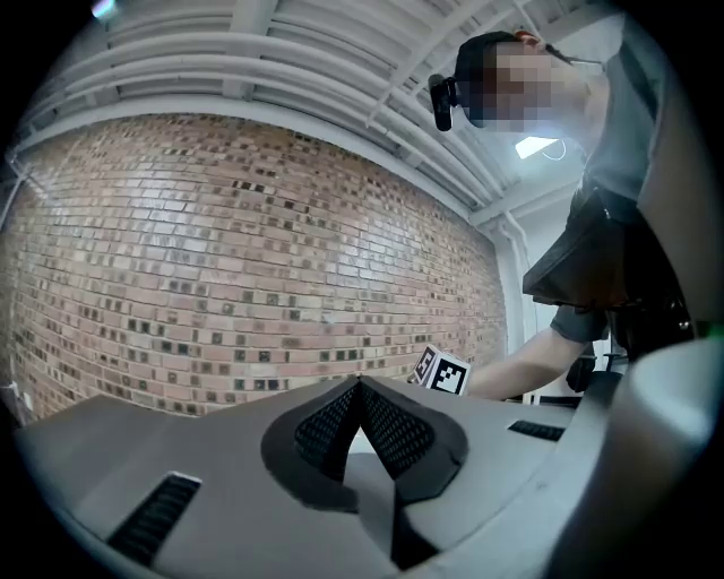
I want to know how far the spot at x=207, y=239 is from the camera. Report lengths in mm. Looks like 614 mm.
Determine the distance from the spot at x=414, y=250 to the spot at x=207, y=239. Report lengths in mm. I get 1334 mm.
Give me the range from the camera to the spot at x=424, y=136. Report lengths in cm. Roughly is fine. That's 111 cm.
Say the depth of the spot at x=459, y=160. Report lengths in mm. It's 1386 mm away.
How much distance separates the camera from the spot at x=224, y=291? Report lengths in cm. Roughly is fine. It's 61 cm away.
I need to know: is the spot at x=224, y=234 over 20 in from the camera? yes
